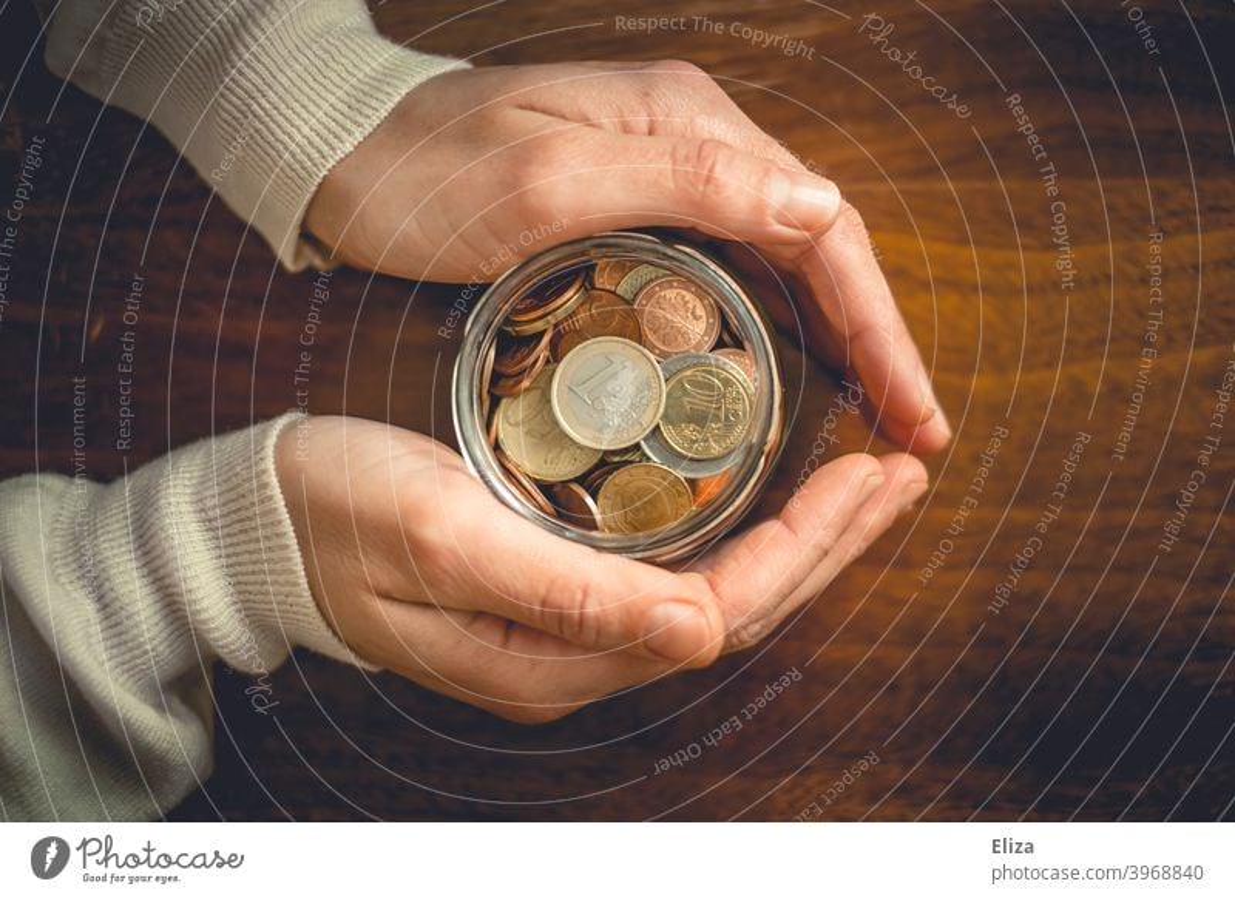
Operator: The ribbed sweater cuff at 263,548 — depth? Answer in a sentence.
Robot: I'd estimate 25.9 cm.
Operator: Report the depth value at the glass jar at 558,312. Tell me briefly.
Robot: Depth: 25.7 cm.
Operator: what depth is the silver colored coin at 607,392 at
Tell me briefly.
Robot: About 25.5 cm from the camera.
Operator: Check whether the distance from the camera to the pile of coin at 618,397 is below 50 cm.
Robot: Yes.
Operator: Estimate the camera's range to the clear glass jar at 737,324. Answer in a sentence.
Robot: It's roughly 25.9 cm from the lens.
